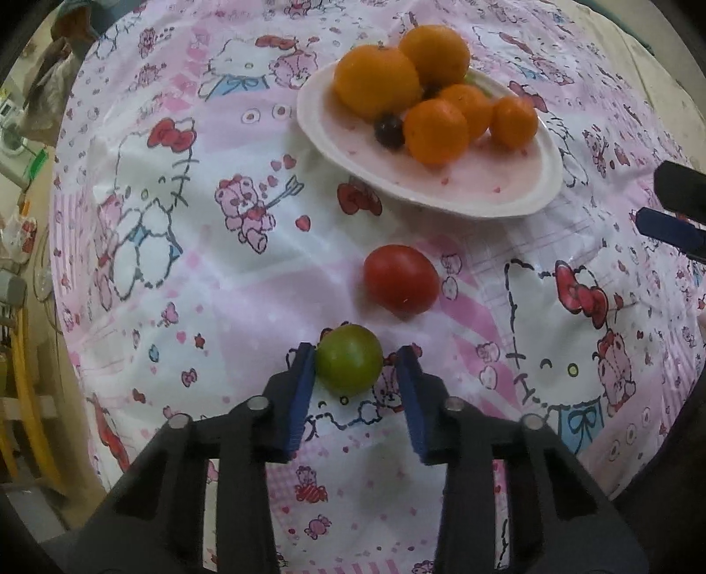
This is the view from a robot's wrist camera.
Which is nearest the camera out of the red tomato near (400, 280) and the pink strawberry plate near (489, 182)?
The red tomato
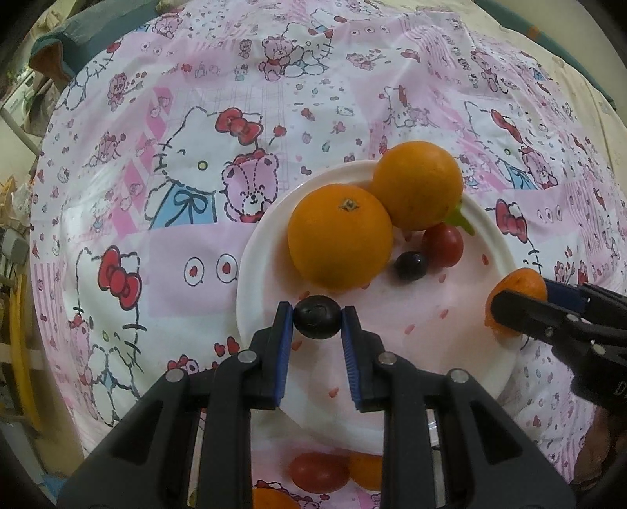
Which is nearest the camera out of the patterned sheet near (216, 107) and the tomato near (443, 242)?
The tomato
